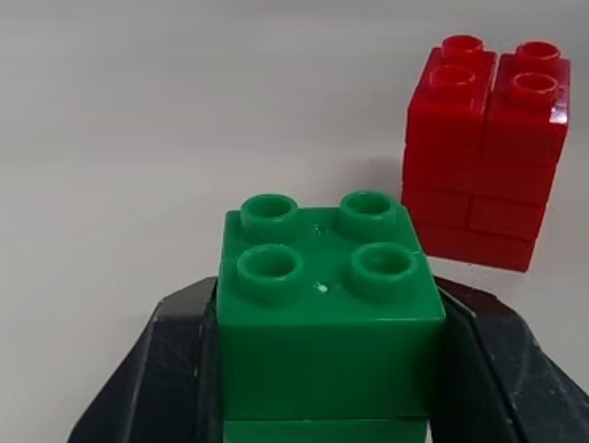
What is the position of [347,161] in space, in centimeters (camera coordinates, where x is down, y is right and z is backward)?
(-1.6, 1.4, -17.5)

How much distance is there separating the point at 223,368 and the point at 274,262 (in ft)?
0.053

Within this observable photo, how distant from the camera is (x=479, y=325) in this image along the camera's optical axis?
7.7 centimetres

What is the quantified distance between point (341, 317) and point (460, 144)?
0.061 meters

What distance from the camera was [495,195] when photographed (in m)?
0.132

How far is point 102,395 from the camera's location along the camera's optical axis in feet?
0.224

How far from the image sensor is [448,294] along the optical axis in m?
0.087

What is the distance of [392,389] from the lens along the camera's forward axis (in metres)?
0.086

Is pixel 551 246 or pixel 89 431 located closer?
pixel 89 431

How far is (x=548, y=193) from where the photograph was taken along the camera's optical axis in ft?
0.427

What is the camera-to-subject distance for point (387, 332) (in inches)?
3.15

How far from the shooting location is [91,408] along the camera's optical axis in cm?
6.7

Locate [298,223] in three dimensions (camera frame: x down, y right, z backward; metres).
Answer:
(0.001, 0.000, -0.099)

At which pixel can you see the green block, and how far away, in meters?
(330, 337), 0.080 meters

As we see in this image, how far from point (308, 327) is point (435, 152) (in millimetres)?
62

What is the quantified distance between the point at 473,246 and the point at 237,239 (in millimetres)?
66

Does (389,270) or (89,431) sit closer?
(89,431)

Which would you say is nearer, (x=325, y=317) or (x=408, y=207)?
(x=325, y=317)
